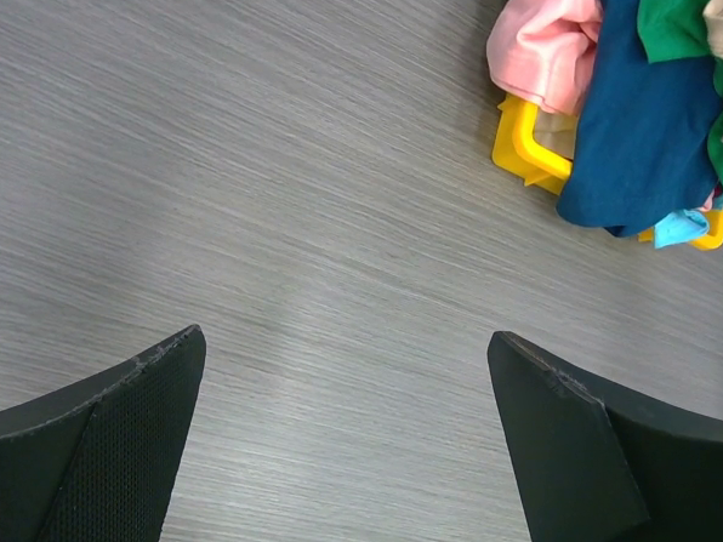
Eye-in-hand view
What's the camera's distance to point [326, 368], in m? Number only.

0.361

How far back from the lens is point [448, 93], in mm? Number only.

429

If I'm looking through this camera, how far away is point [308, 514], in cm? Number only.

34.5

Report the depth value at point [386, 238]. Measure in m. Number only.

0.391

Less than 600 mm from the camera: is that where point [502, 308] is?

yep

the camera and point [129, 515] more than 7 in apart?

nope

